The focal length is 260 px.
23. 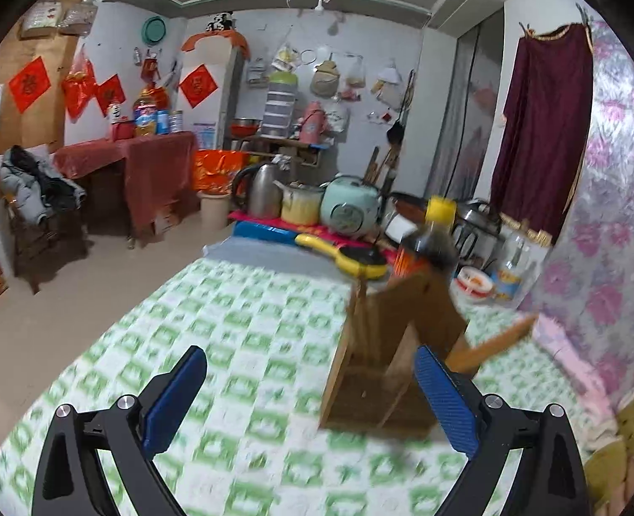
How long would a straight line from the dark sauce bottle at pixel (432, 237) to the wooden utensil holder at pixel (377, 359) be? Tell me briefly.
About 14.5 cm apart.
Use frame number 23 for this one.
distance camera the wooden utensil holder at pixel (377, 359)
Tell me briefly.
It's roughly 22.0 cm from the lens.
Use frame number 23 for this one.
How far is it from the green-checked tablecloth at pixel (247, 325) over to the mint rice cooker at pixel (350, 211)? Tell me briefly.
I get 61.2 cm.
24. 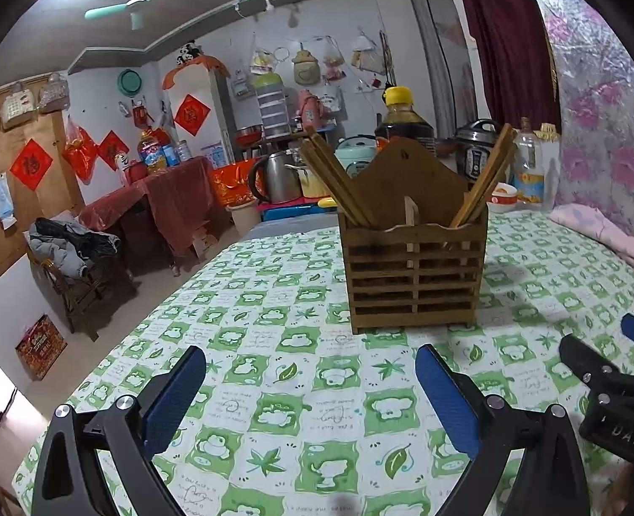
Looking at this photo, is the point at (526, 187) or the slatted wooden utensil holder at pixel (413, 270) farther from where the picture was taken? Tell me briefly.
Farther: the point at (526, 187)
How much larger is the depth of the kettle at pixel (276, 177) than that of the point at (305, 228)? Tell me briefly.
By about 33.6 cm.
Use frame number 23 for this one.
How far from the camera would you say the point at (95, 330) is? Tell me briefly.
83.1 cm from the camera.
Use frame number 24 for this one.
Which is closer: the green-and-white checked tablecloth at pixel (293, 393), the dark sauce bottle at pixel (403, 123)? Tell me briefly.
Pretty sure it's the green-and-white checked tablecloth.
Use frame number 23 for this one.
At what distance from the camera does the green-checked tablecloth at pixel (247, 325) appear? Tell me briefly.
41.0 cm, roughly.
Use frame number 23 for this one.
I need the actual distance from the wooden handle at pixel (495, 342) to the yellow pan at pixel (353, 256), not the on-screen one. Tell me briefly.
Just about 54.2 cm.
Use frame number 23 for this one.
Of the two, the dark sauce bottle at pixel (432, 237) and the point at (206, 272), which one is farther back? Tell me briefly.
The point at (206, 272), I'd say.
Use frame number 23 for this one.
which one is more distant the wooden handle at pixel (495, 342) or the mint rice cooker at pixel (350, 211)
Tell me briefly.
The mint rice cooker is further.
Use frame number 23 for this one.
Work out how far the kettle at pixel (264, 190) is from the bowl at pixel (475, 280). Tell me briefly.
I'd say 82.1 cm.
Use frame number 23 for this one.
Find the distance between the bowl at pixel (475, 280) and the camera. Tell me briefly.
69.7 cm.
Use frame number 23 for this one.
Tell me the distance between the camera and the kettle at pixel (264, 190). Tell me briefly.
98.0 cm from the camera.
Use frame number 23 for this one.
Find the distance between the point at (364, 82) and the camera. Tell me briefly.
The point at (364, 82) sits about 196.2 cm away.
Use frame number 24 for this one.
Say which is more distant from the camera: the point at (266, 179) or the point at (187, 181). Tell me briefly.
The point at (187, 181), it's more distant.
